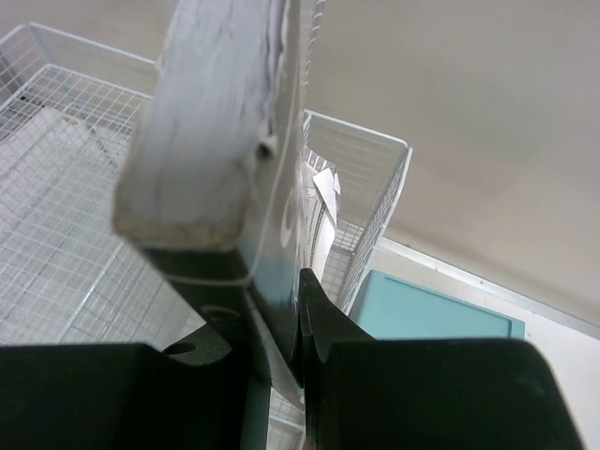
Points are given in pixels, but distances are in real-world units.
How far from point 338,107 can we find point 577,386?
486 mm

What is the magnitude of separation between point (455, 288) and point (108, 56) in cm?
55.0

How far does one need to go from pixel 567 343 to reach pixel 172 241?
63.6cm

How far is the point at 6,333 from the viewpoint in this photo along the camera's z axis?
0.457m

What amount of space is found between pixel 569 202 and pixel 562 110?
123mm

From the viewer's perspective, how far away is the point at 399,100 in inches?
13.77

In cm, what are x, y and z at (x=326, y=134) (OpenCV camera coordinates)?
(2.5, -9.5, 37.9)

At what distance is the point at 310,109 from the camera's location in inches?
15.99

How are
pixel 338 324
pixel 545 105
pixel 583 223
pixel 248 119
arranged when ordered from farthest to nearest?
pixel 583 223 > pixel 545 105 > pixel 338 324 > pixel 248 119

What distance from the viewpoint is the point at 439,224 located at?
0.493 meters

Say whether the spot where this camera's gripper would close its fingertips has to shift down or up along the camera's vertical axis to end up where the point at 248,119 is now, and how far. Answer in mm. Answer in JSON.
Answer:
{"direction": "up", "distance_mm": 34}

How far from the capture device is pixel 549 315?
0.537 m

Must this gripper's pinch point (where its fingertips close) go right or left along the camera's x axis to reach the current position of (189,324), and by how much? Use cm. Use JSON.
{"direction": "left", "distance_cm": 14.1}

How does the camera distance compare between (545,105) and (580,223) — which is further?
(580,223)

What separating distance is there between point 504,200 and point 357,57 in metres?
0.226

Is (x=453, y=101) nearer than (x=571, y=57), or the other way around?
(x=571, y=57)

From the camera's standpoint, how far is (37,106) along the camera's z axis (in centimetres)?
62.1

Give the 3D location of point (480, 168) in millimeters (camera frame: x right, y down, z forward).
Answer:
(185, -61, 381)

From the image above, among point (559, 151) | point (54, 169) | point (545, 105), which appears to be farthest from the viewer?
point (54, 169)

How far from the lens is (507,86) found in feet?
0.970

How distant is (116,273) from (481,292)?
1.716ft

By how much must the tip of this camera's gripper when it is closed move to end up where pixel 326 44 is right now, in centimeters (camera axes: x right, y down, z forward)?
(2.7, -18.3, 17.9)

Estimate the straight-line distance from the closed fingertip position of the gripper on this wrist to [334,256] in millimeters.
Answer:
400

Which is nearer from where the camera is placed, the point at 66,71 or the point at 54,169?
the point at 66,71

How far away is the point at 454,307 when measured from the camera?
1.218 feet

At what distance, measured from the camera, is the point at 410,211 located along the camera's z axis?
49.6cm

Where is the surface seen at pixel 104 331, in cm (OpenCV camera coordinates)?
(-25.1, 13.2, 46.7)
